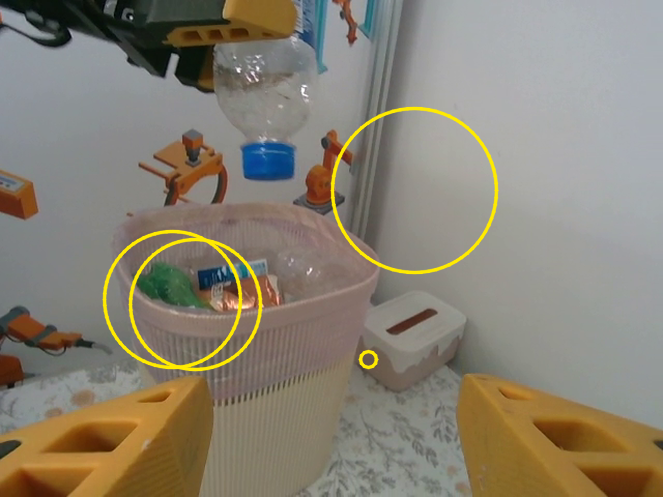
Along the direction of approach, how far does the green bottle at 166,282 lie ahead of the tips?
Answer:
The green bottle at 166,282: 11.1 inches.
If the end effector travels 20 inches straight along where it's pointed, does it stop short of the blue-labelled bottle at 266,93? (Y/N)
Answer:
N
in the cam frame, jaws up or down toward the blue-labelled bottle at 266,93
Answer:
Up, toward the blue-labelled bottle at 266,93.
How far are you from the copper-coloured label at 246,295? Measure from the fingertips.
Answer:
My estimate: 14.6 inches.
